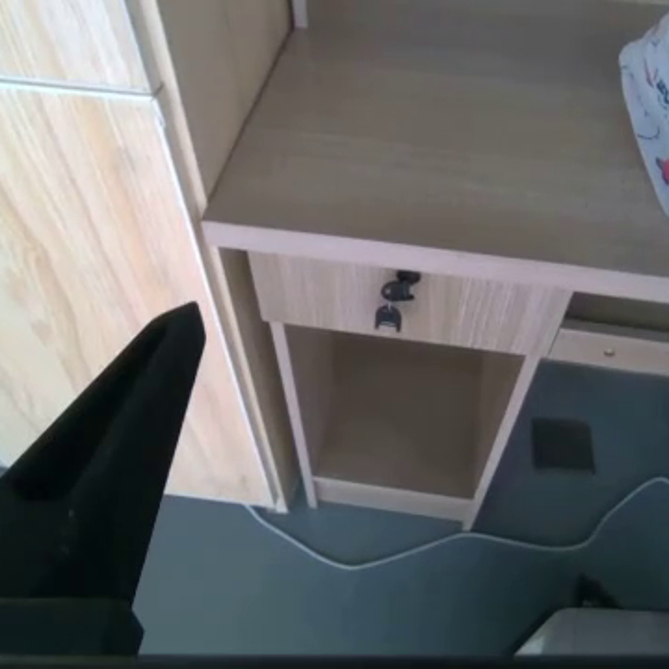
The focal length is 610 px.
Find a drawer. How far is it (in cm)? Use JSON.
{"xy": [482, 314], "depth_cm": 59.0}
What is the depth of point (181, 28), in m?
0.42
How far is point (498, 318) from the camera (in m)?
0.59
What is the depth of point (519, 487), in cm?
119.6
